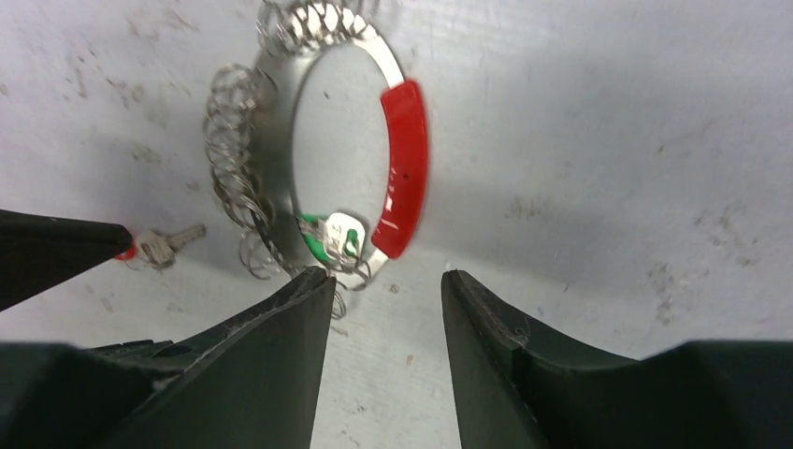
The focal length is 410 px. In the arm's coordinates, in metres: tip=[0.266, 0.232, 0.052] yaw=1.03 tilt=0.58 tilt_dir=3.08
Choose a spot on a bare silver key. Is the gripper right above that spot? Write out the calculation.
Bare silver key: pixel (158, 243)
Going straight down, the gripper lands at: (415, 227)
Offset right in the picture ≈ -0.159 m
Offset up in the picture ≈ -0.028 m
Picture right, in the arm's axes = (cos(yaw), sin(yaw)) = (cos(1.03), sin(1.03)) = (0.515, 0.857)
Picture up, in the arm's axes = (-sin(yaw), cos(yaw)) = (-0.857, 0.515)
Move = offset right × picture right + offset up × picture up = -0.159 × (0.515, 0.857) + (-0.028) × (-0.857, 0.515) = (-0.058, -0.151) m
Target = tip + move = (0.266, 0.232) + (-0.058, -0.151) = (0.208, 0.081) m
Distance to move = √((-0.058)² + (-0.151)²) = 0.162 m
Lined up (within 0.02 m)? 0.162 ≥ 0.02, so no
